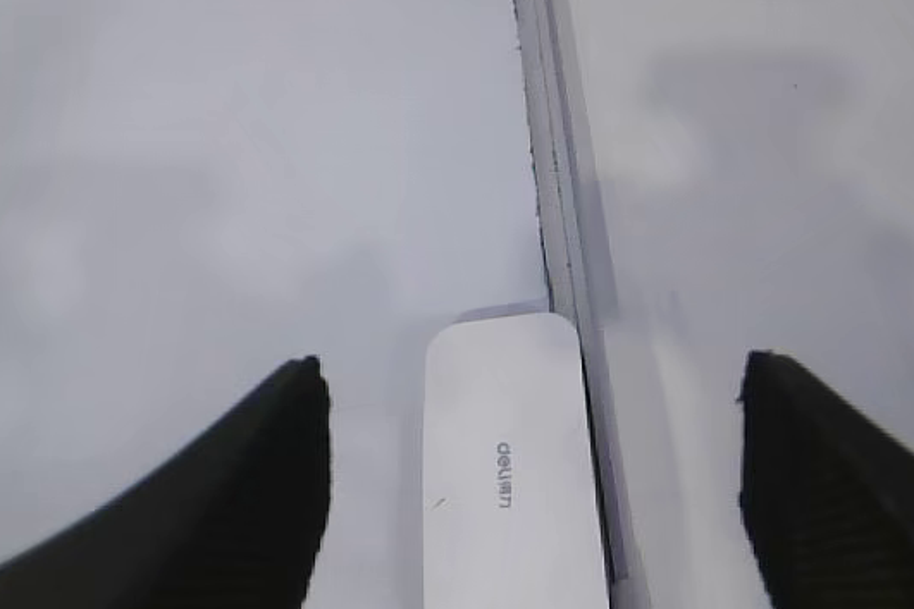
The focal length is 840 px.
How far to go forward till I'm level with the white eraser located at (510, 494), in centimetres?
12.6

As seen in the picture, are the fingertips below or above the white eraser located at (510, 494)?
above

